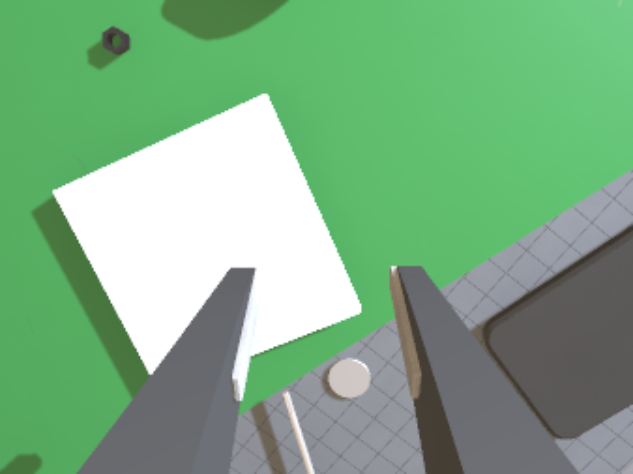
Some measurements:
the nut @ x=109, y=40 distance from viewpoint: 22.6 centimetres
depth of the coin @ x=349, y=377: 25.0 centimetres
point x=137, y=351 ↔ the coin @ x=349, y=377 distance: 9.9 centimetres
distance between the nut @ x=109, y=40 and the tile @ x=208, y=225: 8.8 centimetres
lens-to-point x=6, y=244 distance: 25.3 centimetres
camera-to-tile @ x=208, y=225 distance: 23.2 centimetres
camera range to point x=163, y=205: 23.2 centimetres
